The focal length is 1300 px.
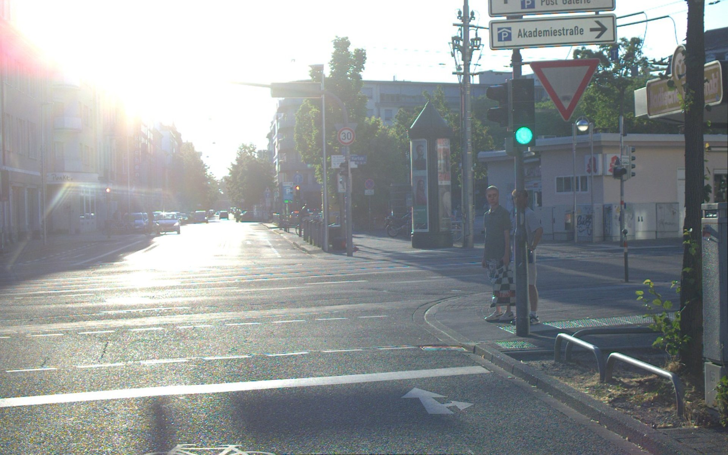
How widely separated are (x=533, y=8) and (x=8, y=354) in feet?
23.8

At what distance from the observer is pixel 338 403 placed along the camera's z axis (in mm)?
10665

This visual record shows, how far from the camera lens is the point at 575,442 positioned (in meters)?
8.82

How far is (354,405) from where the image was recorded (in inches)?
414

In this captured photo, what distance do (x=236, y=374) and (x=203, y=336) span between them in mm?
4186

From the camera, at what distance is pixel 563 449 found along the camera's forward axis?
8.63 m

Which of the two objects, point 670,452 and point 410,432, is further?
point 410,432

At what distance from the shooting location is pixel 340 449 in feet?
28.3

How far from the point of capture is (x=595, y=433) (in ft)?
30.2

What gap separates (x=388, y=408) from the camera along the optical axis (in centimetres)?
1035

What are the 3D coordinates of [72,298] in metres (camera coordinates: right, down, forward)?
(-4.98, 1.30, 22.43)

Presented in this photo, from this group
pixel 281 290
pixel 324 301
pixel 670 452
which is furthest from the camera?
pixel 281 290

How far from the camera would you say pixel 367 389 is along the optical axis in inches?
450

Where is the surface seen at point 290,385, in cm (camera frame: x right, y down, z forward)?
(-64, 145, 1171)

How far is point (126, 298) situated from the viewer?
22637 mm

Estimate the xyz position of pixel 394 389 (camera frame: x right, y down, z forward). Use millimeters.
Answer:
(291, 1469, 11493)

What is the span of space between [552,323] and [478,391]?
5879mm

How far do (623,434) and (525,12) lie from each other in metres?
7.52

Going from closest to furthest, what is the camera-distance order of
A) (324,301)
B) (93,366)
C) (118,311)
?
(93,366), (118,311), (324,301)

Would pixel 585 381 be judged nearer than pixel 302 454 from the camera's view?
No

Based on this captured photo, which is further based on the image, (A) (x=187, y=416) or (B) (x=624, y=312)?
(B) (x=624, y=312)

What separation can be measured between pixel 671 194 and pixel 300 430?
43.0 meters

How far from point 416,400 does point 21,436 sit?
131 inches
